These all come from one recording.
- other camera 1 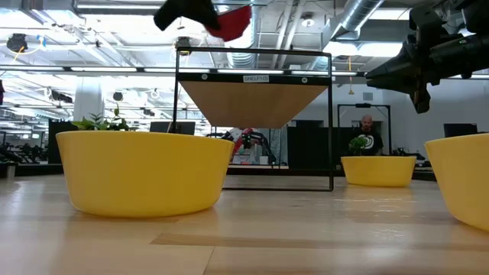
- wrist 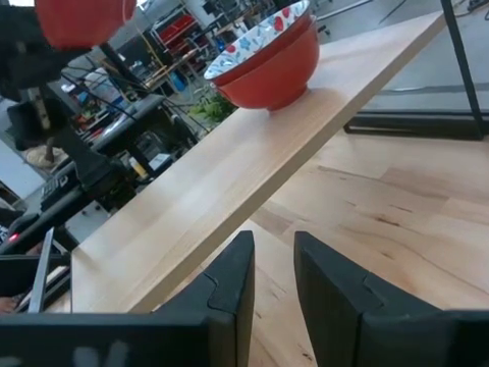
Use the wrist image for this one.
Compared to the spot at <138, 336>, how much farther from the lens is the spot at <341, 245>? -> Around 12.4 inches.
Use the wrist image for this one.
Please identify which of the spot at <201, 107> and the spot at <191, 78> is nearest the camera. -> The spot at <201, 107>.
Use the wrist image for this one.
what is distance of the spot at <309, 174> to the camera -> Around 19.5 inches.
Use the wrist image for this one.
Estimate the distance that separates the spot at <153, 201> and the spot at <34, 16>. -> Around 8.4 inches.
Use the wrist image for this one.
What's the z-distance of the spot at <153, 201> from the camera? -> Around 13.4 inches.
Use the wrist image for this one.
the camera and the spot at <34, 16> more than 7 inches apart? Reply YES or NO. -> YES.
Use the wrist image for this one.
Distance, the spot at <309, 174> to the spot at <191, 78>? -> Around 178.1 inches.
